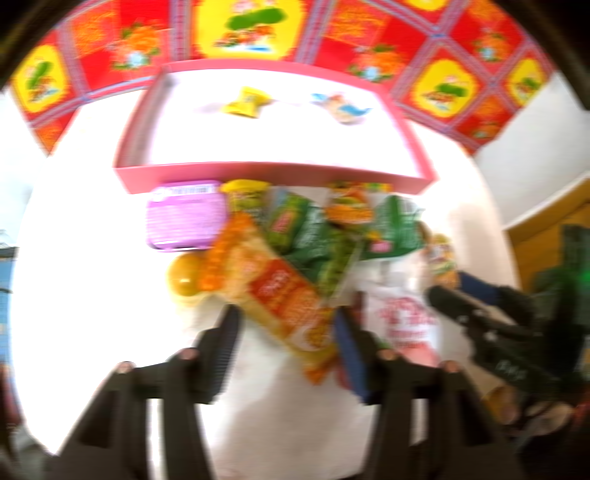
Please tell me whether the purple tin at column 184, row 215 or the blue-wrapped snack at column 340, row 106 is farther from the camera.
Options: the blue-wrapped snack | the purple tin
the blue-wrapped snack

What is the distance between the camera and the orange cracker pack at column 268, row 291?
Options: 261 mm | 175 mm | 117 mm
117 mm

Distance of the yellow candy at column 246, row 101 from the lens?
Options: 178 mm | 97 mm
178 mm

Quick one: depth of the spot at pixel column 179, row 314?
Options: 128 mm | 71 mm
128 mm

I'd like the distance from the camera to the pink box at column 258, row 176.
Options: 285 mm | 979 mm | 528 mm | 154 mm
154 mm

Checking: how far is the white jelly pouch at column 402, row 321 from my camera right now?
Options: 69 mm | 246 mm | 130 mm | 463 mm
130 mm

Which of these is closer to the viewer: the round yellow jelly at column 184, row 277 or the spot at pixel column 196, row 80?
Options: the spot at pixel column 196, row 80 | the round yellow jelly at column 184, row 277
the round yellow jelly at column 184, row 277

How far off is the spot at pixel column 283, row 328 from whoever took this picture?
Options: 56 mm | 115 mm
115 mm

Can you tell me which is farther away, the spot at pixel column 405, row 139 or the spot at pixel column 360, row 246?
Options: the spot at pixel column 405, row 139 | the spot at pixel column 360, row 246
the spot at pixel column 405, row 139

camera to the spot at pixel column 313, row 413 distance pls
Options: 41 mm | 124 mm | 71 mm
124 mm

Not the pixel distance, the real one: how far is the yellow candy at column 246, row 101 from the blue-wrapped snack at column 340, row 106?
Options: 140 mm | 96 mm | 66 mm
96 mm

